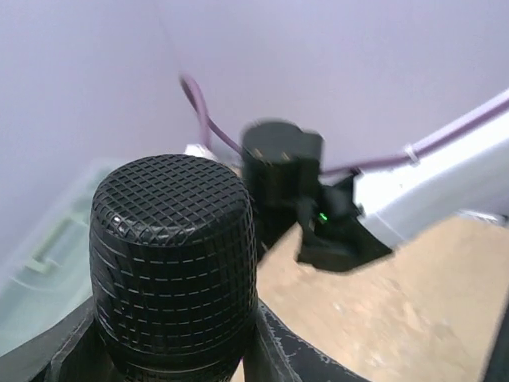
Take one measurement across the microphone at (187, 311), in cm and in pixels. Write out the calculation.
True size ≈ 4.0 cm
Endpoints: (95, 311), (255, 311)
Size in pixels = 255 − 95 = 160 px
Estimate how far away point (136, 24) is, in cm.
84.5
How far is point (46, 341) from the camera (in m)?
0.097
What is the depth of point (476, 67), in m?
0.599
